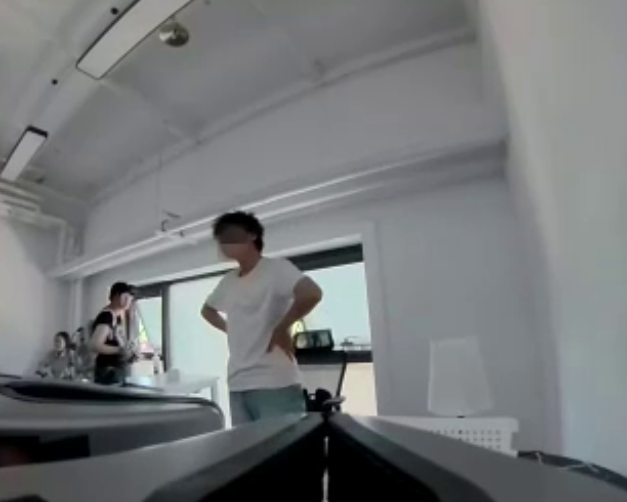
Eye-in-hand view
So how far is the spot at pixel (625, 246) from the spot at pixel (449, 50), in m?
Roughly 2.158 m.
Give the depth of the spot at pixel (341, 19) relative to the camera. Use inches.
Close to 79.4 in.
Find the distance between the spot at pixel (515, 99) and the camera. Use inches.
Its depth is about 43.2 in.
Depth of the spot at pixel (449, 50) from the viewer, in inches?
Its depth is about 78.3 in.
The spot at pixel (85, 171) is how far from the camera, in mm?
3615 mm, roughly.
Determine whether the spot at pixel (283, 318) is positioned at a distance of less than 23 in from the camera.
No
